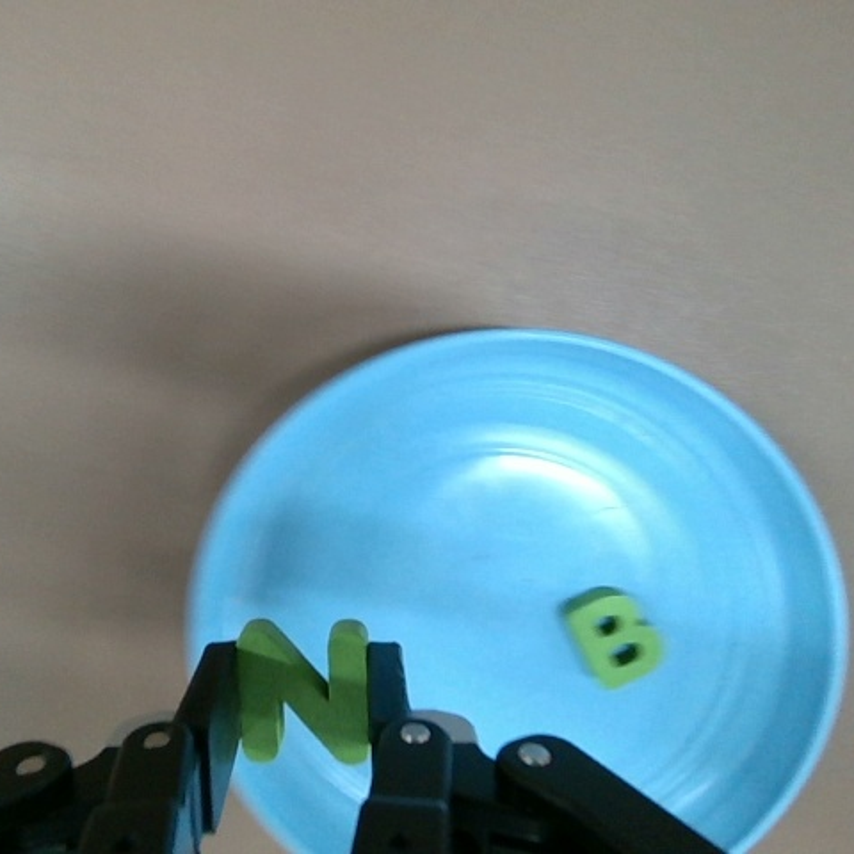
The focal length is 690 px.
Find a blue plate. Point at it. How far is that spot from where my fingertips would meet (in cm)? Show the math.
Where the fingertips would meet: at (302, 680), depth ≈ 16.4 cm
Blue plate: at (475, 479), depth ≈ 22.0 cm
Ahead = object depth − fingertip depth = 22.0 − 16.4 = 5.6 cm
Right of the fingertips ≈ 5.2 cm
Down from the fingertips ≈ -4.4 cm
Total distance = √(ahead² + right² + down²) = √(5.6² + 5.2² + (-4.4)²) = 8.8 cm
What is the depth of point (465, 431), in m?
0.21
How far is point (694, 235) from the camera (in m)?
0.21
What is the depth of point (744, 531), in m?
0.21
